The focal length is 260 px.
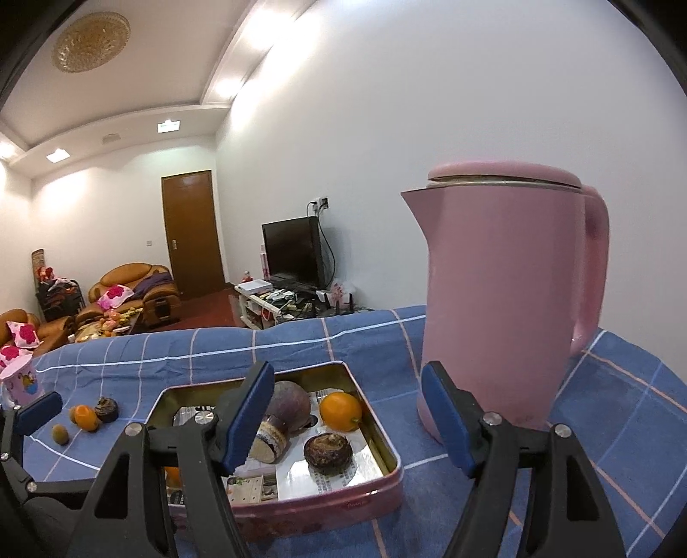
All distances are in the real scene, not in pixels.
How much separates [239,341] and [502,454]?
302 mm

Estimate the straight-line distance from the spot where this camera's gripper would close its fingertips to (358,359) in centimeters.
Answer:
16.7

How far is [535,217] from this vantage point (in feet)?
0.359

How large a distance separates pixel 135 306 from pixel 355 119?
9.547 ft

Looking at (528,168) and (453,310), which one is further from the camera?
(453,310)

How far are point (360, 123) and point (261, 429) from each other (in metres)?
1.466

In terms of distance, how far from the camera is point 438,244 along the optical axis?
0.164m

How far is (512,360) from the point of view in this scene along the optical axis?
0.450 ft

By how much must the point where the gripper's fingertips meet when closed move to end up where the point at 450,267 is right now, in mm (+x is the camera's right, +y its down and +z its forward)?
(65, -54, 29)

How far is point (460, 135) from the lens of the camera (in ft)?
2.714

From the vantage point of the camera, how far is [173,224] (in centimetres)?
346.0

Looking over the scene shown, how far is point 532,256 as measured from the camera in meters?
0.116

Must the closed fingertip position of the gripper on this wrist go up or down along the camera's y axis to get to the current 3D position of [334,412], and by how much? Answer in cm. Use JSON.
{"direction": "down", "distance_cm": 6.5}

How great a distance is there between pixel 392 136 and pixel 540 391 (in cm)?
125.9

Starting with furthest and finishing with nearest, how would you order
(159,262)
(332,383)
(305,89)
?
(159,262), (305,89), (332,383)

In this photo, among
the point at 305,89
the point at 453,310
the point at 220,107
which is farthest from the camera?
the point at 220,107

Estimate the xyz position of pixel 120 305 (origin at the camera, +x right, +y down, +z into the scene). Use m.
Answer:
(-2.715, 0.119, 2.315)

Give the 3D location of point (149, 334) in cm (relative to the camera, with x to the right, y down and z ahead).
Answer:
(-29.3, 5.8, 31.0)

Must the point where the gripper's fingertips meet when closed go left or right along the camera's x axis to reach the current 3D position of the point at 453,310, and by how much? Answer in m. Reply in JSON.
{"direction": "right", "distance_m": 0.070}

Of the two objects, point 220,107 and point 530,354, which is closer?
point 530,354

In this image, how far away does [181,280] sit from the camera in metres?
3.685

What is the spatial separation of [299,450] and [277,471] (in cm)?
3.0

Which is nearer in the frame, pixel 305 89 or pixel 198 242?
pixel 305 89

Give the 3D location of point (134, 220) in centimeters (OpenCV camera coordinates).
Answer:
(-330.0, -116.3, 299.9)

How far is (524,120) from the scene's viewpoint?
604 millimetres

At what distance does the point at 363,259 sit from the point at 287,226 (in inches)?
24.35

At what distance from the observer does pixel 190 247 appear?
372.2 centimetres
